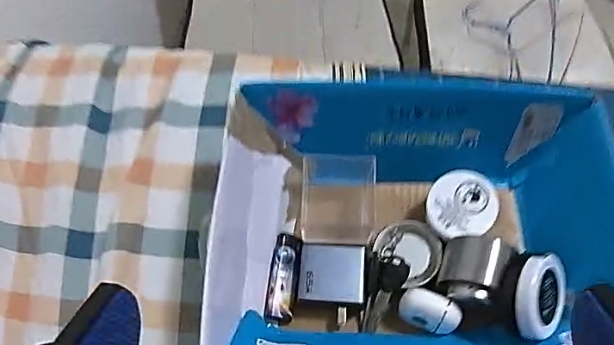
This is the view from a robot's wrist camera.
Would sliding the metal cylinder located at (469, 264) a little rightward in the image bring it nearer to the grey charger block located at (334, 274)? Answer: no
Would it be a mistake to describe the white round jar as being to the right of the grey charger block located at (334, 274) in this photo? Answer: no
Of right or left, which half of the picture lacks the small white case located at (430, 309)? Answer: left
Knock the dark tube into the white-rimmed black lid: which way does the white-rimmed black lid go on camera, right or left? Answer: right
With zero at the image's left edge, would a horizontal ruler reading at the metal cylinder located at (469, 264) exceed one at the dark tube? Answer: yes
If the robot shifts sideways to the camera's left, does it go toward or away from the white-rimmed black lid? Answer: away from
